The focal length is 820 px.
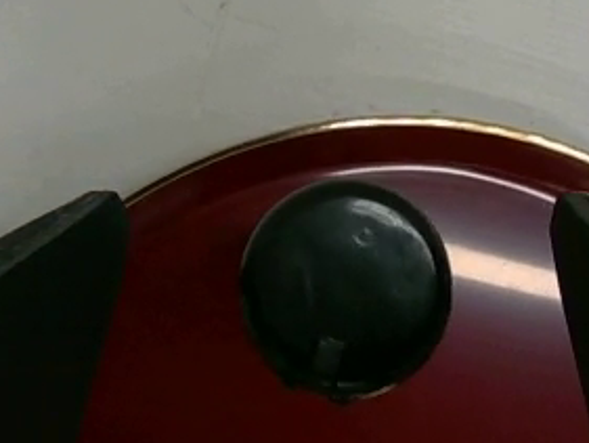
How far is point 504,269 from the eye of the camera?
265 mm

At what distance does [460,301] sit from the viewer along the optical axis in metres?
0.26

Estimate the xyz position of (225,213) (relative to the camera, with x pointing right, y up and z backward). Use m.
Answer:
(-0.021, 0.003, -0.258)

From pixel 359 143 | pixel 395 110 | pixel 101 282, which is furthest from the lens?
pixel 395 110

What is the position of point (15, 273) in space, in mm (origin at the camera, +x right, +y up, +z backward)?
(-36, -7, -111)

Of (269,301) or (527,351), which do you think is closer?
(269,301)

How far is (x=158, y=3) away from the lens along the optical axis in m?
0.27

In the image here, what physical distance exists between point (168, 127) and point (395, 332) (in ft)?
0.44

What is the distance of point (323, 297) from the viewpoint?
156 mm

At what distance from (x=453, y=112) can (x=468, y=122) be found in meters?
0.03

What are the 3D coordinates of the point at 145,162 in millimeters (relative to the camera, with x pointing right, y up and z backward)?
(-47, 19, -264)

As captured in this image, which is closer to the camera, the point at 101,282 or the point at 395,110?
the point at 101,282

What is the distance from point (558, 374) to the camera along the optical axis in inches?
10.40

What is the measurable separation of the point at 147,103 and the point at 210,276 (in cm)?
5.9

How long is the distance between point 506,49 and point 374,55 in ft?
0.15

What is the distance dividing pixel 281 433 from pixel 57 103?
12.4 centimetres

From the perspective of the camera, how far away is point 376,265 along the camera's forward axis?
0.514 feet

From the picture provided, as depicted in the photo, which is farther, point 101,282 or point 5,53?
point 5,53

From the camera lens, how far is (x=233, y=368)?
0.848 ft

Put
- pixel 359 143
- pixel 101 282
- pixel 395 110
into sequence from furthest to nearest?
1. pixel 395 110
2. pixel 359 143
3. pixel 101 282

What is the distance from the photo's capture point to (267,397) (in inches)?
10.19

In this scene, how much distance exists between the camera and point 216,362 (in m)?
0.26

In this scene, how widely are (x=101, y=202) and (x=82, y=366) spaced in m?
0.03
